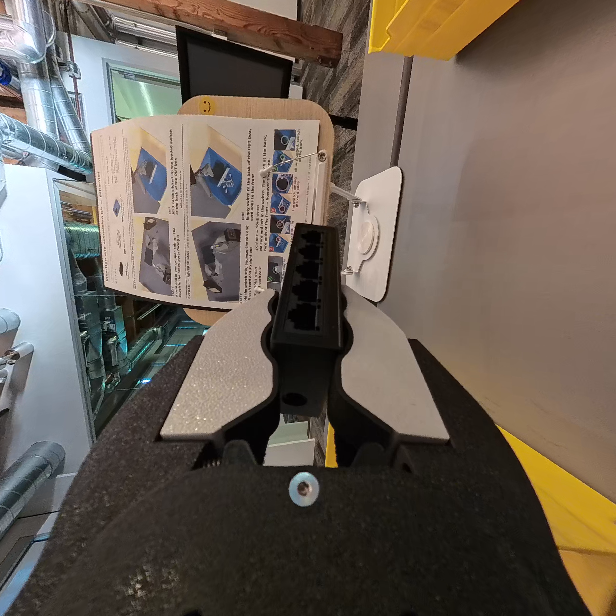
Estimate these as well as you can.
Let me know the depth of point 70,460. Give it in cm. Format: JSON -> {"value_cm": 266.3}
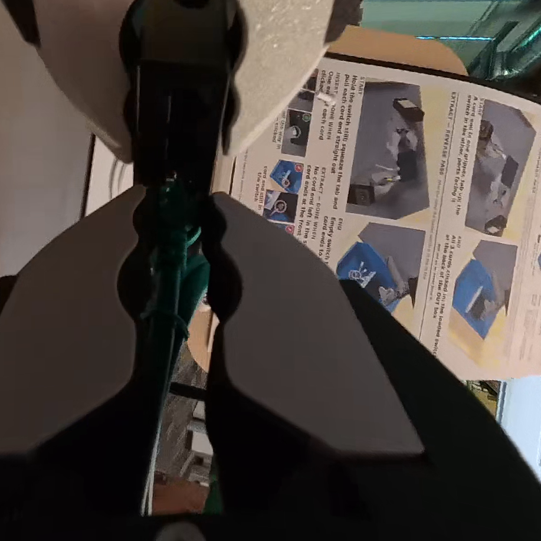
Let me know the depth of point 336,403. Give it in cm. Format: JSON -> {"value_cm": 7.6}
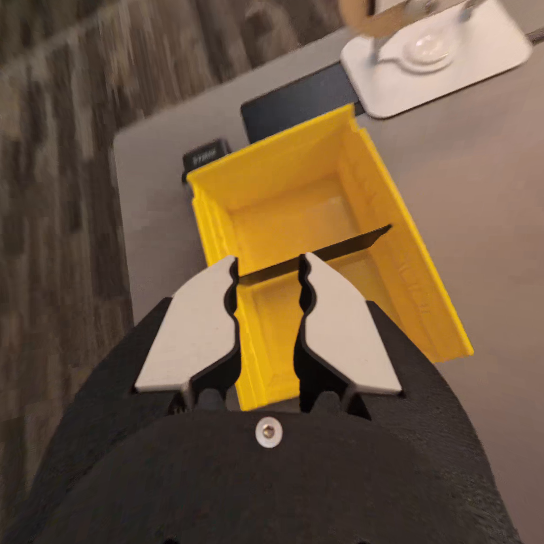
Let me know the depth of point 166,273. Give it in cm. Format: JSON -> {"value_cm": 38.6}
